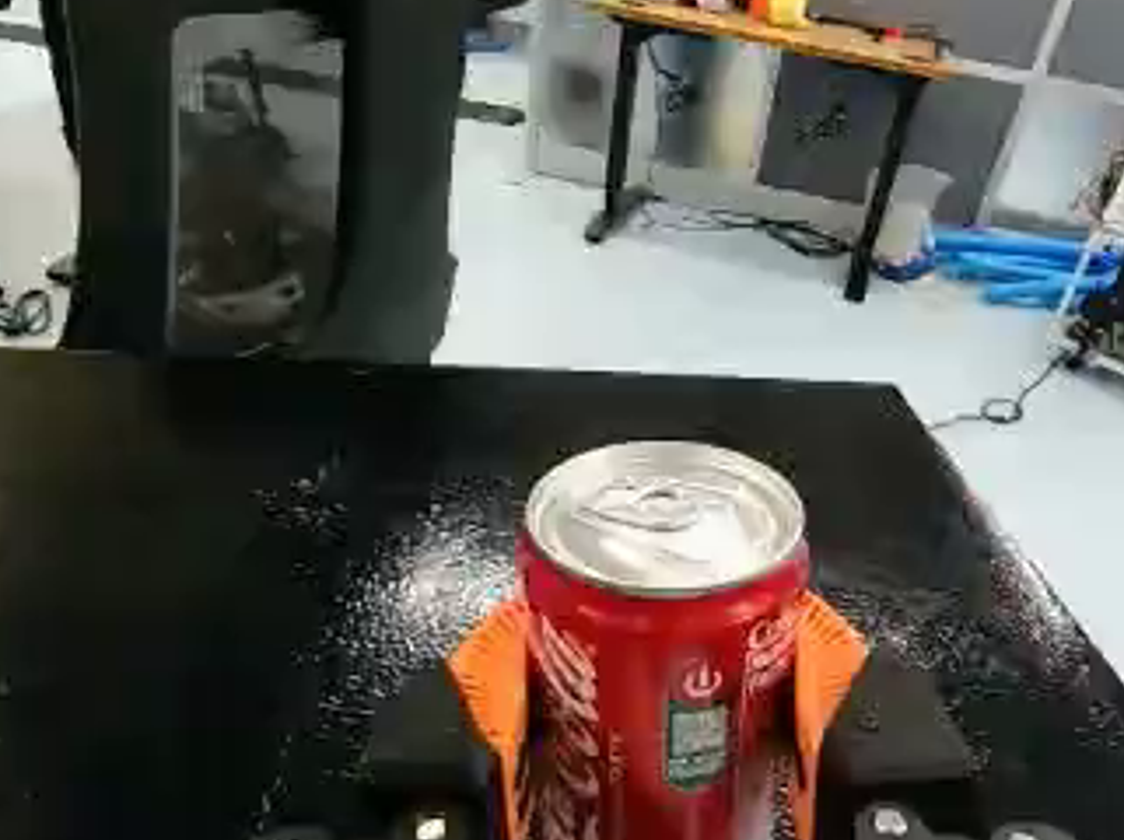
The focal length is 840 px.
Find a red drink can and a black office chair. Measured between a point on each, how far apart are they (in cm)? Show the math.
Red drink can: pixel (663, 659), depth ≈ 14.6 cm
Black office chair: pixel (260, 103), depth ≈ 50.6 cm
Gap across the image ≈ 35.8 cm
Depth gap = 50.6 − 14.6 = 36.0 cm
Total distance = √(gap across the image² + depth gap²) = √(35.8² + 36.0²) = 50.8 cm
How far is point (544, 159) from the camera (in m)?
3.311
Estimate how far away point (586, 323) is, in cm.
235.1
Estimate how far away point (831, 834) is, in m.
0.129
